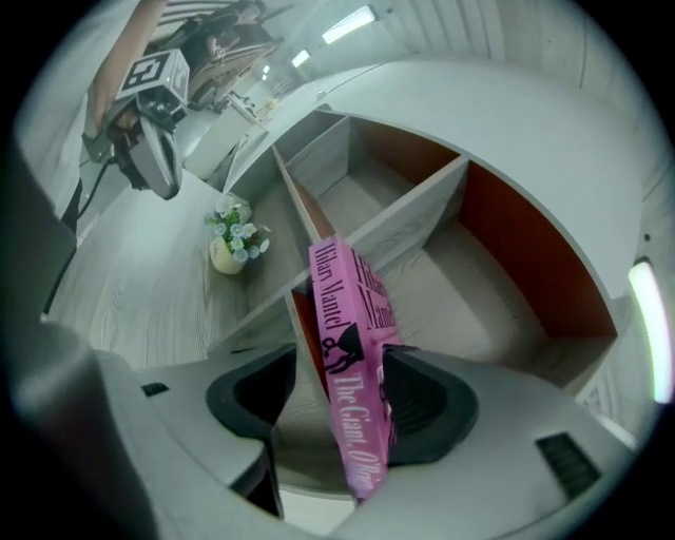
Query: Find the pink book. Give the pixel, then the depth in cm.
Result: (341, 307), 10.9cm
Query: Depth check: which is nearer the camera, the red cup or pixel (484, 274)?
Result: Not in frame
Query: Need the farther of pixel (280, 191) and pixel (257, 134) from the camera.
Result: pixel (257, 134)
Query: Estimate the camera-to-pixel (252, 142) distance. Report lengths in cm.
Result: 155.4
